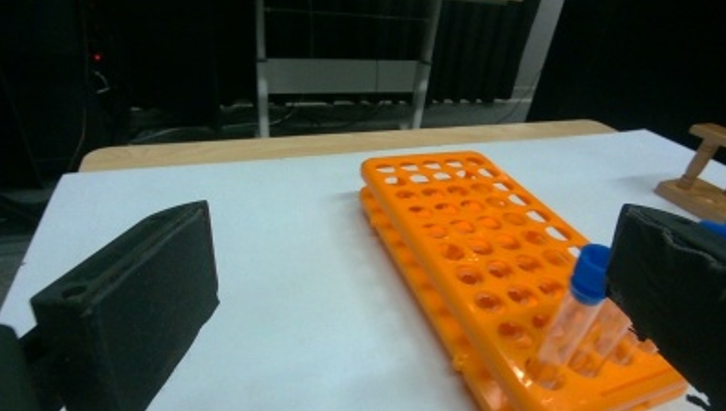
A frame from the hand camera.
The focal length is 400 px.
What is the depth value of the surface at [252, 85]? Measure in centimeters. roughly 206.1 cm
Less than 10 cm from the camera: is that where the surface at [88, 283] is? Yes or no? yes
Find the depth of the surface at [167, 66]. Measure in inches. roughly 63.8 in
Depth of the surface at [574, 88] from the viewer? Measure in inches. roughly 55.3 in
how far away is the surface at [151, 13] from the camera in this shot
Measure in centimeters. roughly 152.4 cm
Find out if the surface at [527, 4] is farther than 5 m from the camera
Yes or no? no
